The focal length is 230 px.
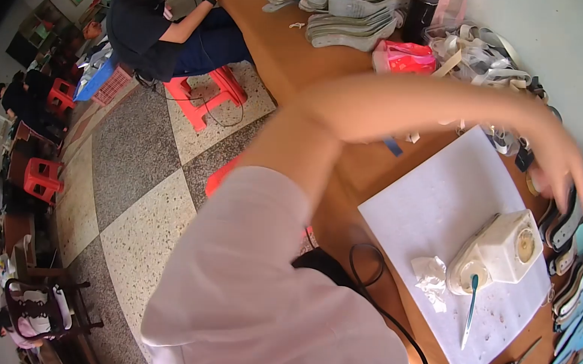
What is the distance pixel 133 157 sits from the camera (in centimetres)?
139.1

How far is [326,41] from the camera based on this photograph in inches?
18.51

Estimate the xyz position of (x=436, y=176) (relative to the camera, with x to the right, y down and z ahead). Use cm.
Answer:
(28.6, -1.6, 39.5)

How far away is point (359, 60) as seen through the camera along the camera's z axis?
471mm

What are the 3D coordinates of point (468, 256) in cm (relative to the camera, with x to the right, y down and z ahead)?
(32.4, 13.4, 31.7)

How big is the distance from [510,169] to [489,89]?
0.193 meters

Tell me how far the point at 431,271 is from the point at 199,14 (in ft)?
3.409

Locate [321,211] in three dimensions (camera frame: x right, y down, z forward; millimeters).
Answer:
(65, 65, 500)

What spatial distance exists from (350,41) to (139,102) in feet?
5.773

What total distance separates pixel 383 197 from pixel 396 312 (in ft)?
0.892

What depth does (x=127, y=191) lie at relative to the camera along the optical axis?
1.325 metres

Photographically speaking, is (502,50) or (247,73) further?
(247,73)

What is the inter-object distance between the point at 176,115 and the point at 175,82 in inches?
21.41

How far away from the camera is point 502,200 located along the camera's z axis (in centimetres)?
35.2

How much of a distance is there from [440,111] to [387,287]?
0.418 meters

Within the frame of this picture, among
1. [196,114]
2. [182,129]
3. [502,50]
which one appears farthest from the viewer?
[182,129]

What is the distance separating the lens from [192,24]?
25.69 inches

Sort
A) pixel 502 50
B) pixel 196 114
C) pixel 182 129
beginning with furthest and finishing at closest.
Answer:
pixel 182 129
pixel 196 114
pixel 502 50

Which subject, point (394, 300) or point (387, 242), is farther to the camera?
point (394, 300)

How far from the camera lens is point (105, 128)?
1.483 metres

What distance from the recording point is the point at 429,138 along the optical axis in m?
0.422

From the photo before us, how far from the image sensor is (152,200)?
1.274 m
